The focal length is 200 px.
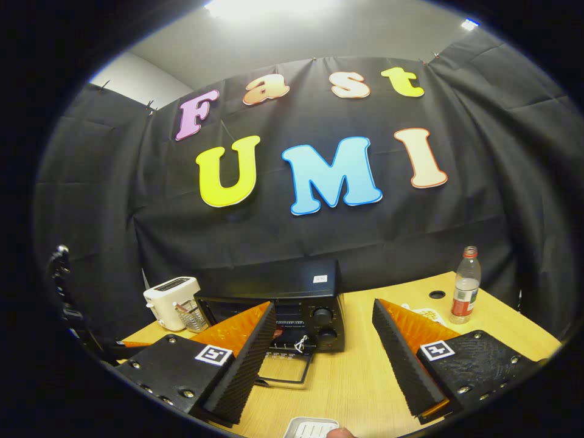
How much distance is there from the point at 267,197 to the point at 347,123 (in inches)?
18.22

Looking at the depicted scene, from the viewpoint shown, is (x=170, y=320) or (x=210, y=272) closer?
(x=170, y=320)

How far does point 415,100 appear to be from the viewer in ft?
1.98

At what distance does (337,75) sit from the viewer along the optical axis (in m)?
0.69

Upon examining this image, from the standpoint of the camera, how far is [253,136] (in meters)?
0.75

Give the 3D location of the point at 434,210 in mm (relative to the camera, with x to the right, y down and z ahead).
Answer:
(521, -38, 581)

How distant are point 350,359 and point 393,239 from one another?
1.586 ft

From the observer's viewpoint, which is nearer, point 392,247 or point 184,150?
point 392,247

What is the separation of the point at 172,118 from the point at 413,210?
1311 mm

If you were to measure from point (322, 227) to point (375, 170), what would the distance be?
309 millimetres

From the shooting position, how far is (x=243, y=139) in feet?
2.50

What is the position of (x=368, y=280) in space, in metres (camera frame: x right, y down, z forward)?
(0.276, 0.258, 0.641)

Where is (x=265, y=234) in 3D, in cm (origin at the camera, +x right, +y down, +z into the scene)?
(-10.1, 6.6, 73.8)

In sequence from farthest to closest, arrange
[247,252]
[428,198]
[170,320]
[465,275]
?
[247,252], [428,198], [170,320], [465,275]

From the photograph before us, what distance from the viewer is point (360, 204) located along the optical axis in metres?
0.66

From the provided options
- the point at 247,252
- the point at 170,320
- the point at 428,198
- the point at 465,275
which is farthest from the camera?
the point at 247,252

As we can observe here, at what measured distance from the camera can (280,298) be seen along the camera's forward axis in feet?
1.08

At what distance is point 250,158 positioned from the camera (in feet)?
2.46

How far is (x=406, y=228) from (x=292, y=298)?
515 mm

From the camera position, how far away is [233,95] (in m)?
0.79

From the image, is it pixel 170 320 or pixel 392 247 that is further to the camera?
pixel 392 247

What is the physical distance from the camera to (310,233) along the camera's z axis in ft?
2.29

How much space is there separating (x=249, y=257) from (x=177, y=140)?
0.78 metres
